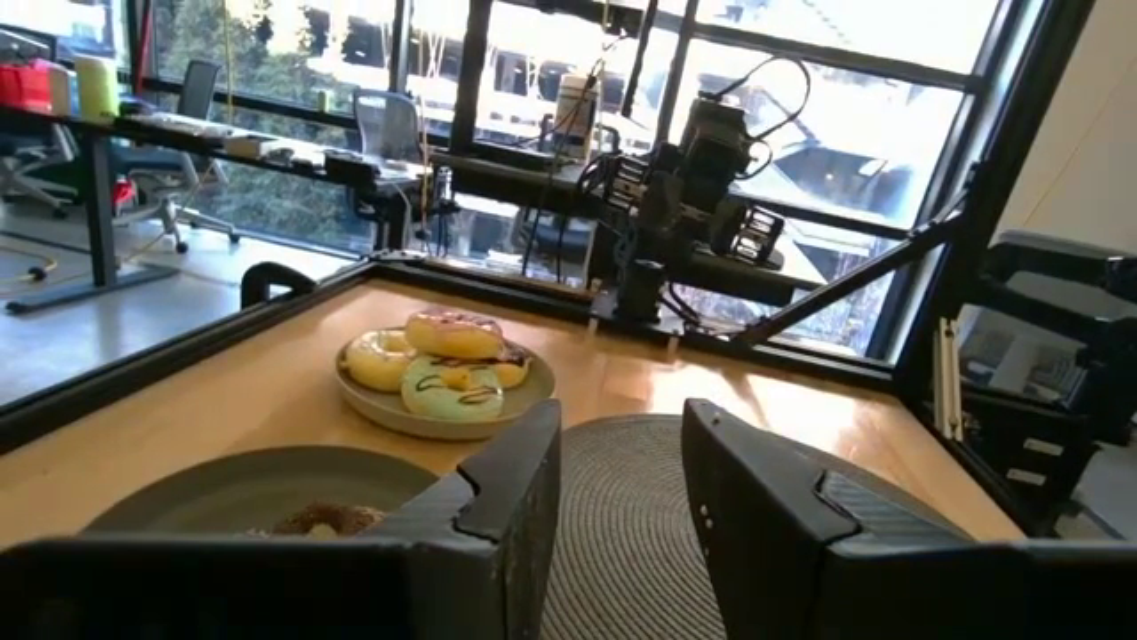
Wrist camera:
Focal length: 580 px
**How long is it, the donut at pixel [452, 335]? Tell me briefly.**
close to 8.5 centimeters

